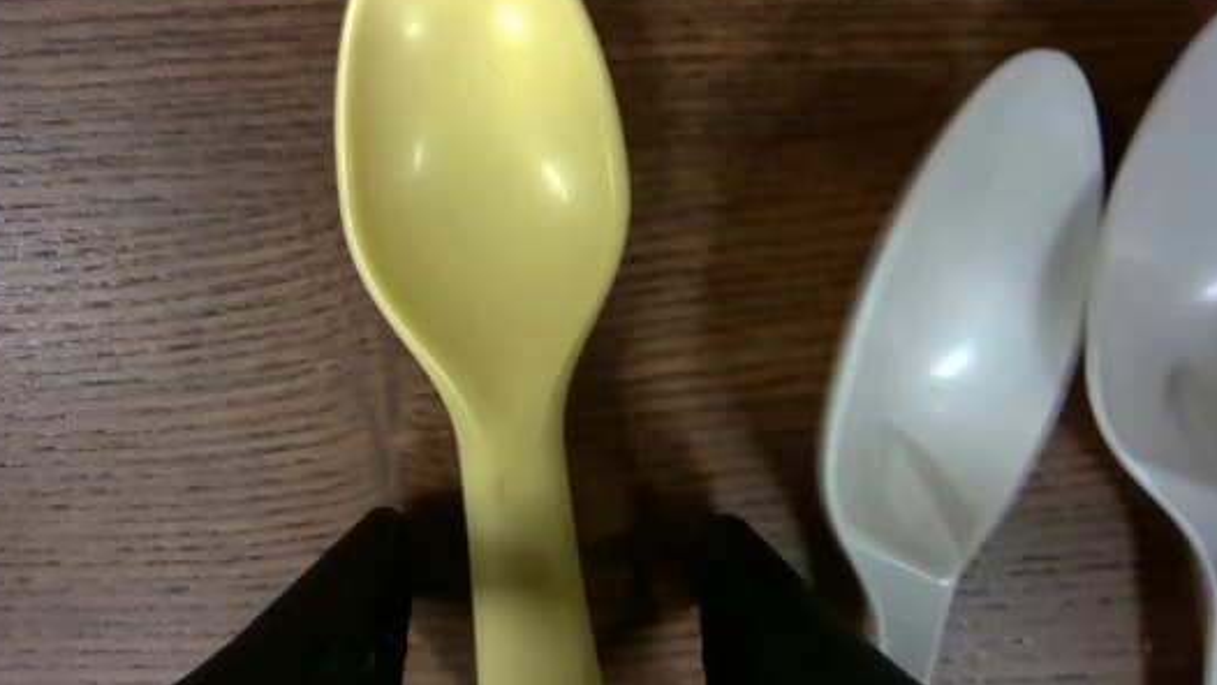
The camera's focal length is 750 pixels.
The real-world width of the spoon at (963, 329) is close to three centimetres.
In real life, the spoon at (963, 329) is about eight centimetres long.
In this image, the depth of the spoon at (963, 329) is roughly nine centimetres.
